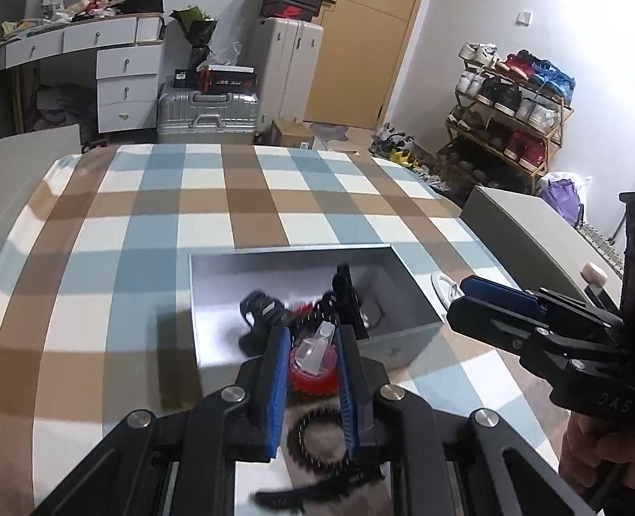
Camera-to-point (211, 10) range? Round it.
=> The camera sees point (211, 10) at a depth of 4 ft.
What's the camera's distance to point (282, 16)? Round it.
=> The camera's distance to point (282, 16) comes out to 4 ft.
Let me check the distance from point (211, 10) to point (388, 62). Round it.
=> Taking depth into account, point (211, 10) and point (388, 62) are 5 ft apart.
